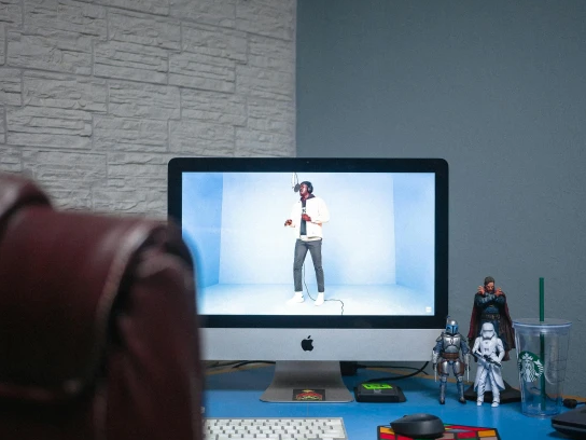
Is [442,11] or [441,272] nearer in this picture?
[441,272]

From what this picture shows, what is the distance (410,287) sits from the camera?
1.45m

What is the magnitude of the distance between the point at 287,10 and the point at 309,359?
122 cm

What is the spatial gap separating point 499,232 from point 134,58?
1067mm

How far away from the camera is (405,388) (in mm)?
1535

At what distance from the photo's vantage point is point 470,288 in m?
1.85

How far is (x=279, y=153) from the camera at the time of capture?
2.19 m

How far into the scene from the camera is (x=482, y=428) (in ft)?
3.73

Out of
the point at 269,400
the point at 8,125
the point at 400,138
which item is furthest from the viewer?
the point at 400,138

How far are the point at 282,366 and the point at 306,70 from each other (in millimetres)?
1019

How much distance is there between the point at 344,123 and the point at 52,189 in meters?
0.87

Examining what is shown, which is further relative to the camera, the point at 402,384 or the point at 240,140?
the point at 240,140

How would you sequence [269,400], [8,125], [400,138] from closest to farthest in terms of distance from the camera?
[269,400], [8,125], [400,138]

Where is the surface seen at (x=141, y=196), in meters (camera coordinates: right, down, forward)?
(-0.41, -0.06, 1.90)

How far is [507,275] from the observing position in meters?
1.78

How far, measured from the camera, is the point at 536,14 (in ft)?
5.69

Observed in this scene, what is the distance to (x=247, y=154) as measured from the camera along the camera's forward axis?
210cm

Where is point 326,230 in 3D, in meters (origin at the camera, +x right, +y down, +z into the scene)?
(0.07, 0.02, 1.47)

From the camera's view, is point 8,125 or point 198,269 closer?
point 198,269

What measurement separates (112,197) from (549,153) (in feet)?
3.65

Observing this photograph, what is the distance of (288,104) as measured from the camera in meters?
2.21

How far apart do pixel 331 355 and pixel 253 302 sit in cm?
19

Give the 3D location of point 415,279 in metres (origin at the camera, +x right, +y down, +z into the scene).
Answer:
(0.25, 0.12, 1.45)
